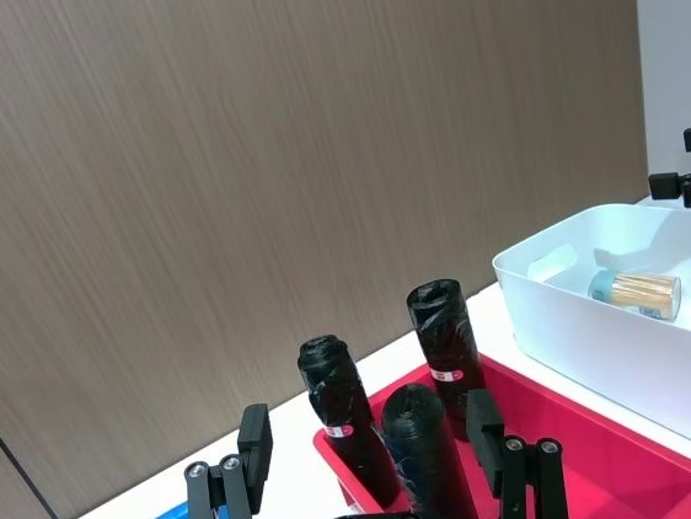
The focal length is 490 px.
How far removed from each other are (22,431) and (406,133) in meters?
0.539

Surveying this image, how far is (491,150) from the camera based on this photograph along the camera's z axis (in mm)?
685

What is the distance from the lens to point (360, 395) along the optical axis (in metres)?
0.386

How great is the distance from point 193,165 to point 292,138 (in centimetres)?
11.5

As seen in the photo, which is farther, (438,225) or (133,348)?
(438,225)

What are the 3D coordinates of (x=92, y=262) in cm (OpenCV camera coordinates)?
(-25.4, 0.3, 48.7)

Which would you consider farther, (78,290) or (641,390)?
(78,290)

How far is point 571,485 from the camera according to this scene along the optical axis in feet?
1.246

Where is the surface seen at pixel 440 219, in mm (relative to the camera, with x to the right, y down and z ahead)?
(131, -55, 668)

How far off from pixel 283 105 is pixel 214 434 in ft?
1.288

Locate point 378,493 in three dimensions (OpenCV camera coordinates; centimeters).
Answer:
(2.7, 19.5, 40.3)

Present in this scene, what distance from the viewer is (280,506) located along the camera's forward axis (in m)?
0.459

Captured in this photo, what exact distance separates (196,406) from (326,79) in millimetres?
408

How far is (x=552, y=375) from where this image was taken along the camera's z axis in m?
0.502

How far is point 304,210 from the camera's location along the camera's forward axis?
578 millimetres

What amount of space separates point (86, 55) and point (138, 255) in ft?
0.647

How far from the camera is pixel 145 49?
1.557 feet

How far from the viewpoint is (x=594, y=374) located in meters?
0.445

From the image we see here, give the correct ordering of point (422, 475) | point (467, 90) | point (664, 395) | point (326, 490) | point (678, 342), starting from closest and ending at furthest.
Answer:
point (422, 475) < point (678, 342) < point (664, 395) < point (326, 490) < point (467, 90)

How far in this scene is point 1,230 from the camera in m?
0.448

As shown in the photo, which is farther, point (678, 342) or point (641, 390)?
point (641, 390)

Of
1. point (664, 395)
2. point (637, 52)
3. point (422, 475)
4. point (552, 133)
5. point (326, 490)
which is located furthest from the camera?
point (637, 52)

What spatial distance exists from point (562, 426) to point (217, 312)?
14.47 inches
